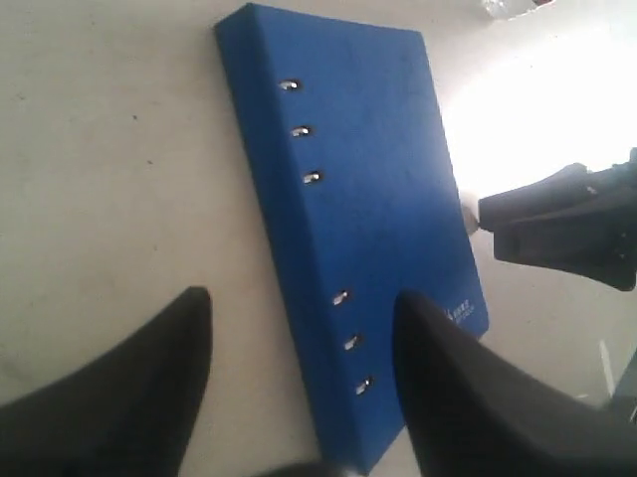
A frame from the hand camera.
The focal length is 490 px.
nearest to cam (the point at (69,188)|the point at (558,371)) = point at (69,188)
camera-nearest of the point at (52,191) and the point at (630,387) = point at (52,191)
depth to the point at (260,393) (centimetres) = 19
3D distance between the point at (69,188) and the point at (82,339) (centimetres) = 5
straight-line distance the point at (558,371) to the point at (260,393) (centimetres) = 29
